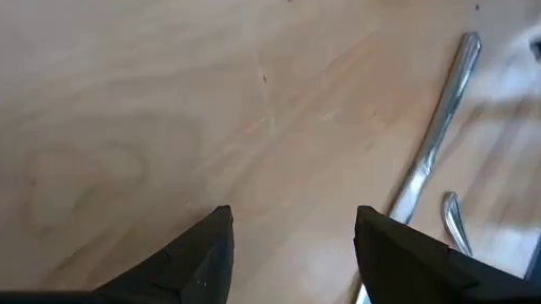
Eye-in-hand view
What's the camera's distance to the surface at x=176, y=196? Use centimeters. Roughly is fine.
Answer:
Approximately 10 centimeters.
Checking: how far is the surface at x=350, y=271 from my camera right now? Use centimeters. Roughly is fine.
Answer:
Approximately 16 centimeters.
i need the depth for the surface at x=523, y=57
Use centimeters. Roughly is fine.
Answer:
Approximately 33 centimeters.
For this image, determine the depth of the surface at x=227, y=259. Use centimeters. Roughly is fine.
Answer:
Approximately 10 centimeters.
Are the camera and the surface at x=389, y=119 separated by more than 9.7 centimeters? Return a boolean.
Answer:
True
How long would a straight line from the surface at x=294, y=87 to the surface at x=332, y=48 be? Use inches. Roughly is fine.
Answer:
Approximately 1 inch.
